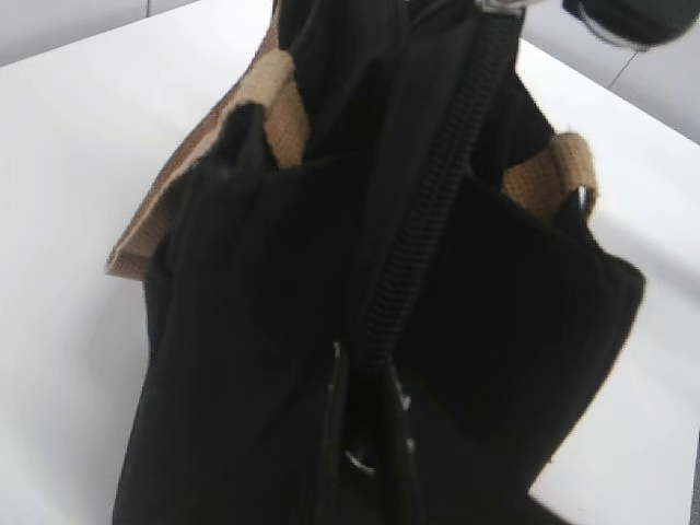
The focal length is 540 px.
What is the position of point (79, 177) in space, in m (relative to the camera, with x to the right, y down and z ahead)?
(-0.141, -0.036, 0.279)

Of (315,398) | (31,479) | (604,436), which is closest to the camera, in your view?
(315,398)

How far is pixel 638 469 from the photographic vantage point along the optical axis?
0.954 feet

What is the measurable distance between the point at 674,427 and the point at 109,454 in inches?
11.83

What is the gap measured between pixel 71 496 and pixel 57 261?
0.10 metres

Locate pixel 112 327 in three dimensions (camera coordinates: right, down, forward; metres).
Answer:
(-0.107, 0.036, 0.241)

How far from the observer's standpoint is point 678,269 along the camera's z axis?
0.42m

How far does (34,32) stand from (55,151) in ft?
0.38

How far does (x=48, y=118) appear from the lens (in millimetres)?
293

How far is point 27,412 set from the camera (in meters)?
0.20

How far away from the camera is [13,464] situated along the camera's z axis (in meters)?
0.19

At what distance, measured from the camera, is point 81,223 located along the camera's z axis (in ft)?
0.87

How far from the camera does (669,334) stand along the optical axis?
1.199 feet

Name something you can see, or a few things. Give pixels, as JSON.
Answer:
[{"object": "coarse black zipper", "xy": [421, 252]}]

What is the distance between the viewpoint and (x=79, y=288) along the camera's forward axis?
24.6cm

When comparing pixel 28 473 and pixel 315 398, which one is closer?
pixel 315 398

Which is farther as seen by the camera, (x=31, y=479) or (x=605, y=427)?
(x=605, y=427)

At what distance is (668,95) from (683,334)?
0.35m
